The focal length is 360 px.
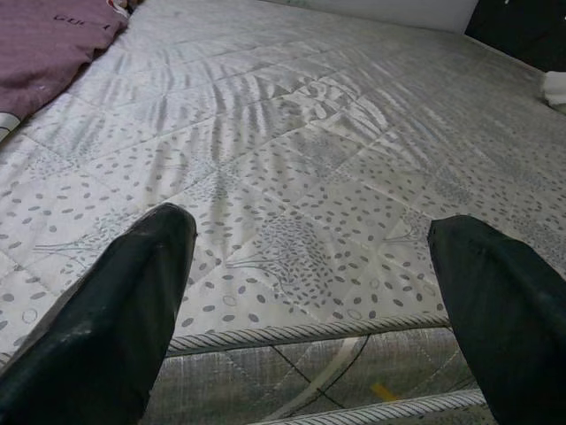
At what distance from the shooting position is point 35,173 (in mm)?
344

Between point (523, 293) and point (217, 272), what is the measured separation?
246 millimetres

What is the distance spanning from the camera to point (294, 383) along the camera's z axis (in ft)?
0.831

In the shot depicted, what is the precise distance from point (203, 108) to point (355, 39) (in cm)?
73.8

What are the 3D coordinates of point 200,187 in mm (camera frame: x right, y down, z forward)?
(-87, -24, 374)

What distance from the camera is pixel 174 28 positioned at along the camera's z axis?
819 millimetres

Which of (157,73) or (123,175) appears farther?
(157,73)

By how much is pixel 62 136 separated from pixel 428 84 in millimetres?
754

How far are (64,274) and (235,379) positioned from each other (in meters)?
0.146

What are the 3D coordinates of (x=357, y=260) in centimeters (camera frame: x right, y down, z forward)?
(6.7, 4.6, 32.8)

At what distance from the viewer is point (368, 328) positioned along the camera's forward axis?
0.887 feet

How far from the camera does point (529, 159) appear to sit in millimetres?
589

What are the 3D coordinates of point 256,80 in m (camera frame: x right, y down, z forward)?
(-0.049, -0.234, 0.650)

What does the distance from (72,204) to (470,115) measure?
2.307 ft

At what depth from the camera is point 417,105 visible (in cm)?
69.7

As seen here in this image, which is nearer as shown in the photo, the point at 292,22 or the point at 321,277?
the point at 321,277

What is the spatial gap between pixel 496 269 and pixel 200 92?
0.555 meters

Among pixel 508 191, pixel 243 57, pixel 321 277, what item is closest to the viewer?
pixel 321 277

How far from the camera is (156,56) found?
659 mm

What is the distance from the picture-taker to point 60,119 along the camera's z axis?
42.8 cm

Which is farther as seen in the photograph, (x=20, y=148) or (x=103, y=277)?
(x=20, y=148)

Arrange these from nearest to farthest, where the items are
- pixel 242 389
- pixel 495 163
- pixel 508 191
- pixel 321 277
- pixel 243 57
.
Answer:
pixel 242 389
pixel 321 277
pixel 508 191
pixel 495 163
pixel 243 57

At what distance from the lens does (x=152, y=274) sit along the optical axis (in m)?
0.072
